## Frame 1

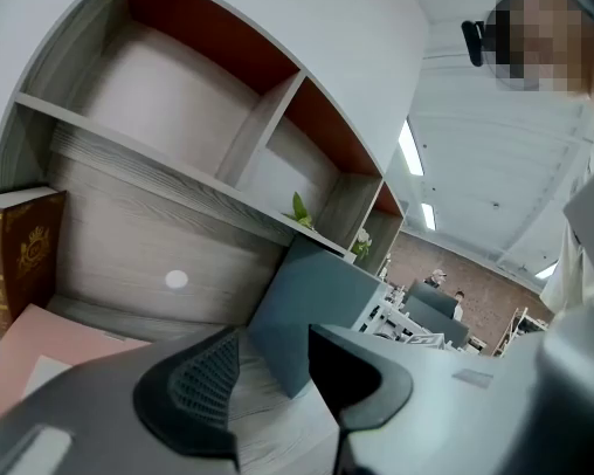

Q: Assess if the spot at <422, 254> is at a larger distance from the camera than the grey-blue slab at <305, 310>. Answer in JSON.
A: {"answer": true}
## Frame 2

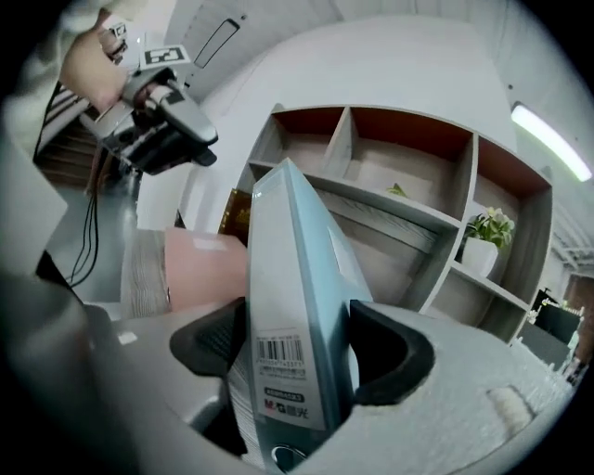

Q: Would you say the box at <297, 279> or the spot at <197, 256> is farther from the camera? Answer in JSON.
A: {"answer": "spot at <197, 256>"}
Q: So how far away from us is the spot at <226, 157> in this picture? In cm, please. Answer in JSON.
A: {"answer_cm": 86.6}
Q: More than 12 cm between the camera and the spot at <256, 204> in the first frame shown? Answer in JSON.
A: {"answer": true}
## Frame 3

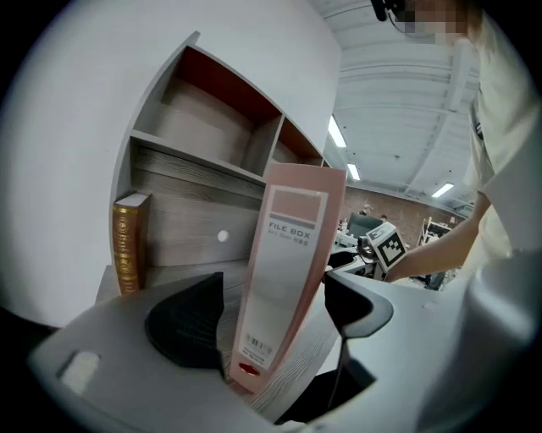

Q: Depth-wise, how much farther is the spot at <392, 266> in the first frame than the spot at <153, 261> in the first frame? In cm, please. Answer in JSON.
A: {"answer_cm": 466.4}
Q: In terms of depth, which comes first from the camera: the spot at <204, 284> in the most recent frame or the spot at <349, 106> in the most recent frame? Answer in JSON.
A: {"answer": "spot at <204, 284> in the most recent frame"}
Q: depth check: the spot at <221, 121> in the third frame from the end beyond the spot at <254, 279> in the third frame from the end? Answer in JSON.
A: {"answer": false}
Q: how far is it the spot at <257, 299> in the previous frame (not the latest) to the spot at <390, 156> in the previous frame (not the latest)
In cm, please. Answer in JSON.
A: {"answer_cm": 47.5}
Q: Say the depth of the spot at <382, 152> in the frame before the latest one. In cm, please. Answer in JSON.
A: {"answer_cm": 34.7}
